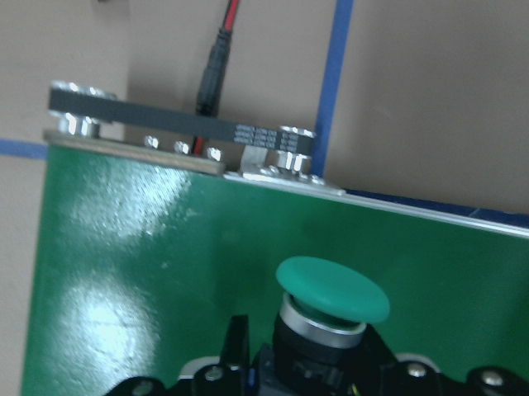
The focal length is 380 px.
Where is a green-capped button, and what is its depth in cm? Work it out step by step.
Pixel: (322, 284)
Endpoints: (279, 267), (388, 311)
Apparent size = √((388 - 279)² + (311 - 267)²) = 118 px
Real size ≈ 4.1 cm
Depth = focal length × real size / apparent size = 380 × 4.1 / 118 = 13.2 cm
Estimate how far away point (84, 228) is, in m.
0.169
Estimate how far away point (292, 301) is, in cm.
13.8
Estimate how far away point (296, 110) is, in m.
0.233
